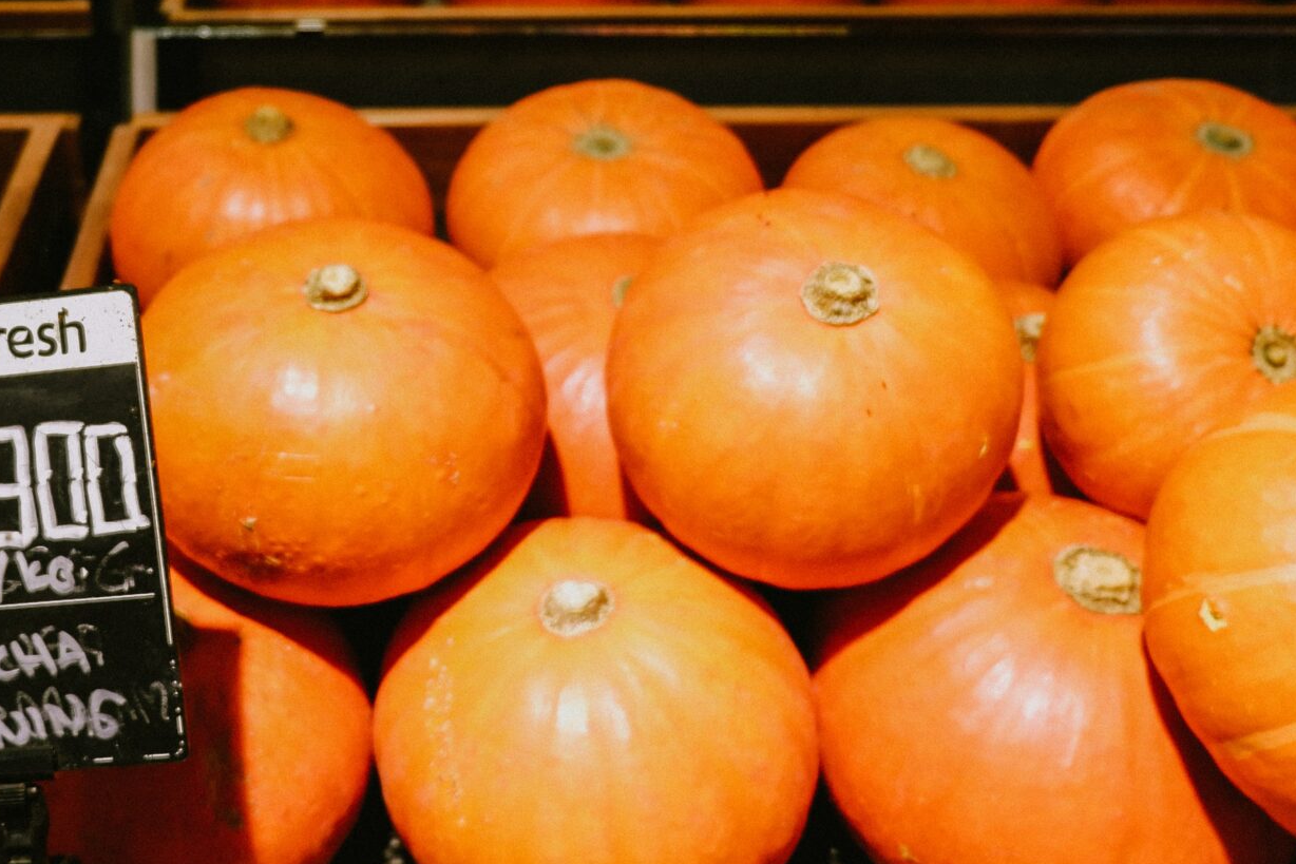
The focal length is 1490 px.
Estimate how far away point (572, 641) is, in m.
0.514
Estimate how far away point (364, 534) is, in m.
0.515
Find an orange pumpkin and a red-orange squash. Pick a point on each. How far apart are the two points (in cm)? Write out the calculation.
Orange pumpkin: at (1023, 720), depth ≈ 50.5 cm
Red-orange squash: at (592, 722), depth ≈ 49.4 cm
Difference in the image plane ≈ 14.7 cm
Depth difference = 50.5 − 49.4 = 1.1 cm
Total distance = √(difference in the image plane² + depth difference²) = √(14.7² + 1.1²) = 14.7 cm
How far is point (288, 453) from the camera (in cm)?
51.2
